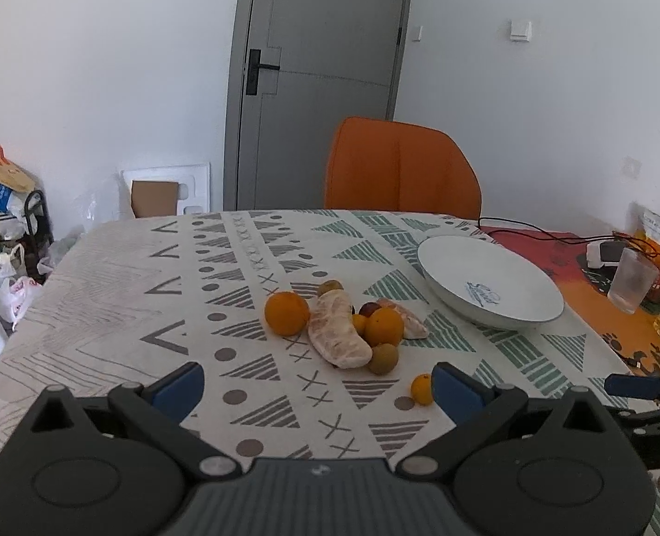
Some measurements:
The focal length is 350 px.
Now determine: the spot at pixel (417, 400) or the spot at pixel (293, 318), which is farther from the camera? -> The spot at pixel (293, 318) is farther.
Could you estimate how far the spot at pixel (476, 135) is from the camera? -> I'd estimate 1.217 m.
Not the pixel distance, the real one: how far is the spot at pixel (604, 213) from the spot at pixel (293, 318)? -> Roughly 0.938 m in a straight line.
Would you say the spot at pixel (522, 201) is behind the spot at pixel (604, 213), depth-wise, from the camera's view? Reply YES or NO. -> YES
